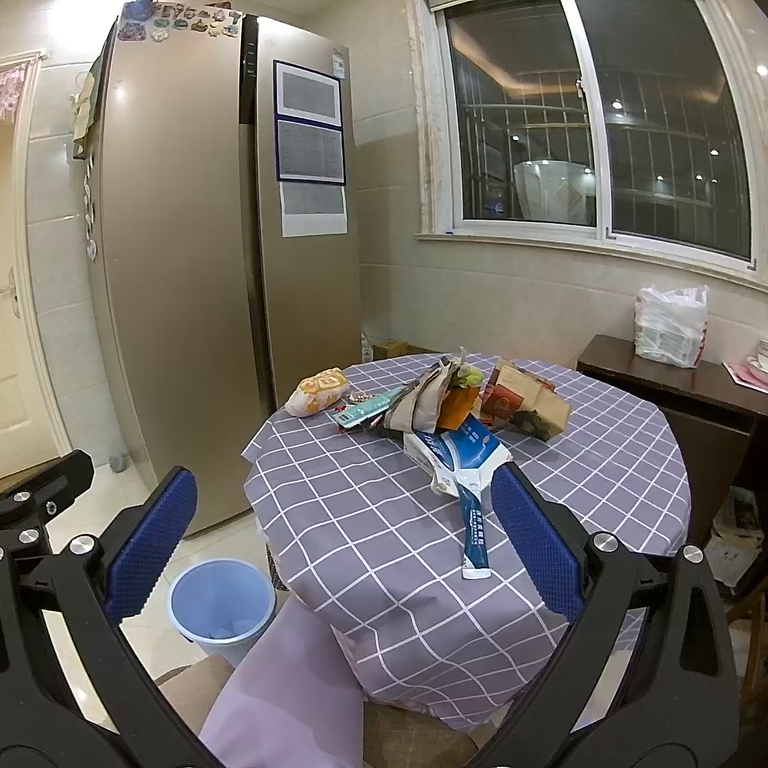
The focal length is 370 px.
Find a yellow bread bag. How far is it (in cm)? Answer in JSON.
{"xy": [318, 390], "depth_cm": 47.1}
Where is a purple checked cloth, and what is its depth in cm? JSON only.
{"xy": [377, 514], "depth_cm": 30.4}
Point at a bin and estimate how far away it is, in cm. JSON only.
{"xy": [222, 609], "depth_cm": 76.2}
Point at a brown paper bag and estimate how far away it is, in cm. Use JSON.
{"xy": [528, 399], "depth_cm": 36.6}
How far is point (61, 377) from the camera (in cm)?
128.2
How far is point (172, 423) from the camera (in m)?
0.980
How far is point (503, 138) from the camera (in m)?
1.295
